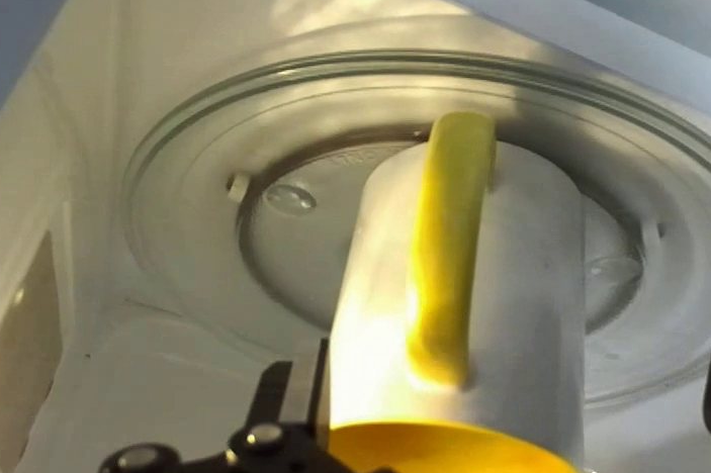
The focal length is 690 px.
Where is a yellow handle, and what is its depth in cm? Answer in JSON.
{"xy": [463, 134], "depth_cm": 18.2}
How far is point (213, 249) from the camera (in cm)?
31.0
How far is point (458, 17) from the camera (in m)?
0.192
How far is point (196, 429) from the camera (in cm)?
39.1
